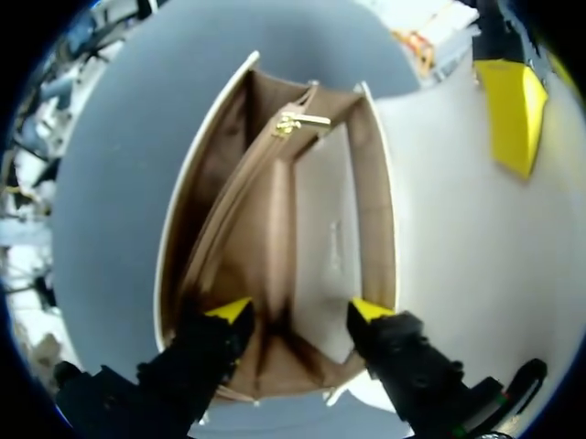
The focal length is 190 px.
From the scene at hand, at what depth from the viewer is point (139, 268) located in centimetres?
13.9

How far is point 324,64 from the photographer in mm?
226

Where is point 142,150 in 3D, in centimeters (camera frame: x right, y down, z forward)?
(-17.1, -8.3, 14.4)

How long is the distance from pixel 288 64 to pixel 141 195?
0.831 ft

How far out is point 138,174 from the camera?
0.468ft

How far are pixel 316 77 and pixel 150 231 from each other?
284mm

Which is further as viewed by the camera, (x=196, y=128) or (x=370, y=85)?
(x=370, y=85)

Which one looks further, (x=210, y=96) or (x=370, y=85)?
(x=370, y=85)

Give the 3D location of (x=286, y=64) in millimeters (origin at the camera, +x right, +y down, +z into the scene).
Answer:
(-23, -232, 205)

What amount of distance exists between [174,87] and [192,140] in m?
0.096

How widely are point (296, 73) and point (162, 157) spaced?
203 millimetres

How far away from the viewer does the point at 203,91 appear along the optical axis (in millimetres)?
168

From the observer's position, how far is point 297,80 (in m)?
0.207

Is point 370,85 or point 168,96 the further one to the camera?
point 370,85

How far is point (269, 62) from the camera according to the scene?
197 mm

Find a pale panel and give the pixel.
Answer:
(329, 238)

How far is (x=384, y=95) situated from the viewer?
10.24 inches

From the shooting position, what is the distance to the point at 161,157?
15.2 cm
